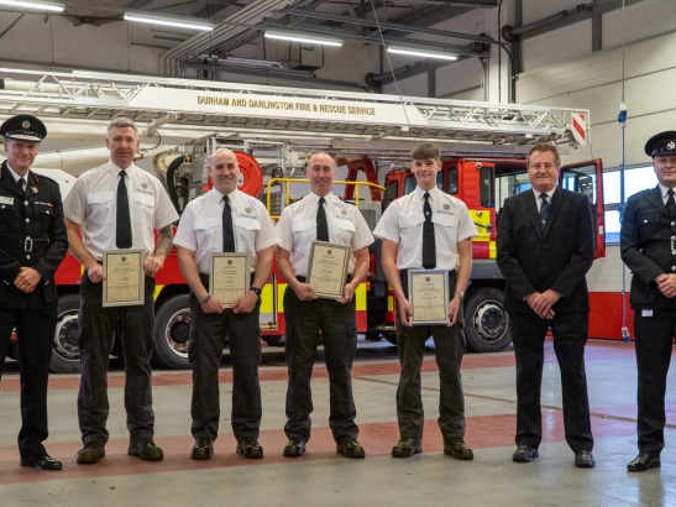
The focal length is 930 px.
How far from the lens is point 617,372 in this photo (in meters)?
11.6

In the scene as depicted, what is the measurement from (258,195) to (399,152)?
2.96 metres

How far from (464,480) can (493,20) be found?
19.1m

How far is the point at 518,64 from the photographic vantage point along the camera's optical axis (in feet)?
73.4

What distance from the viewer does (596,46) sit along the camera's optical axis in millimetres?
19961

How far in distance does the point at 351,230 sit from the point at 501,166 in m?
7.61

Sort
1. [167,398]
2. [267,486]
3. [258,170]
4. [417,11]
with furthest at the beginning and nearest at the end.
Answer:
[417,11] > [258,170] > [167,398] > [267,486]

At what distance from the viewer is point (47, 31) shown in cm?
2354

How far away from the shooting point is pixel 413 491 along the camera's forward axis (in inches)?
196

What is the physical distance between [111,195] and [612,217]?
48.6ft

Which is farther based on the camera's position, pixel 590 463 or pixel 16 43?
pixel 16 43

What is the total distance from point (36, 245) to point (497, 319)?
9566 millimetres

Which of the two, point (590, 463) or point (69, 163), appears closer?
point (590, 463)

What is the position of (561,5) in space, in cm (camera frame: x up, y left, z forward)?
(548, -495, 2076)

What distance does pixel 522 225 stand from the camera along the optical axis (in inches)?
233

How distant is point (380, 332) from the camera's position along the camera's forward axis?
44.4 ft

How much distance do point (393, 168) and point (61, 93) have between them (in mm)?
5184

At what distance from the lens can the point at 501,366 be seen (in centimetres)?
1219

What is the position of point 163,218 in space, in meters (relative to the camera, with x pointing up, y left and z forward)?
(0.23, 1.14, 6.11)

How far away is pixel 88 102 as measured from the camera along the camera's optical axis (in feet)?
38.4

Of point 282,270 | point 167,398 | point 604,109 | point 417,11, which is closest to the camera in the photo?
point 282,270

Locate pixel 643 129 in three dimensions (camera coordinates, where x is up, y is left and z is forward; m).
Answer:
(2.46, -6.05, 18.64)
